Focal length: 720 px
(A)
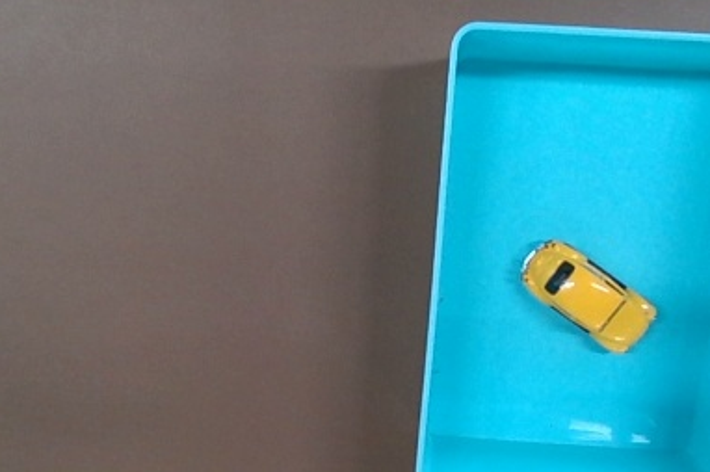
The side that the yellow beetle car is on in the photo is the right.
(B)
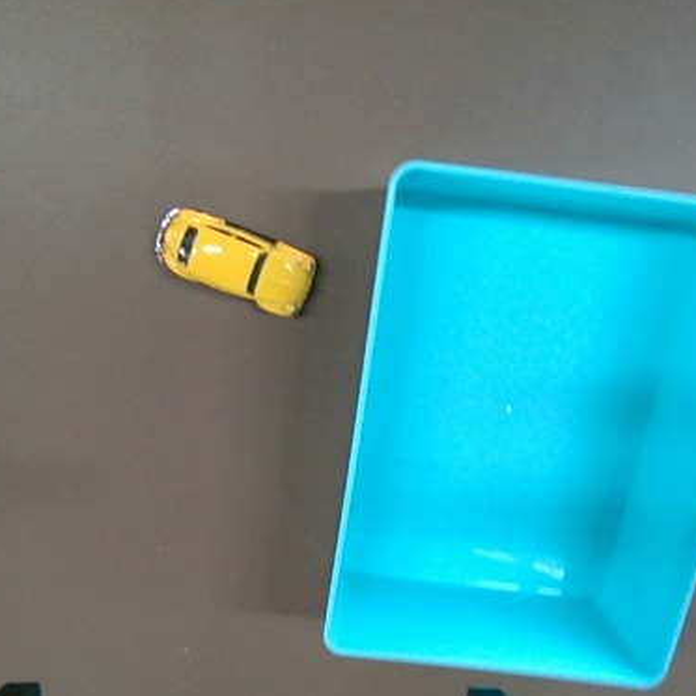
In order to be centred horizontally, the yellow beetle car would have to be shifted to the right.
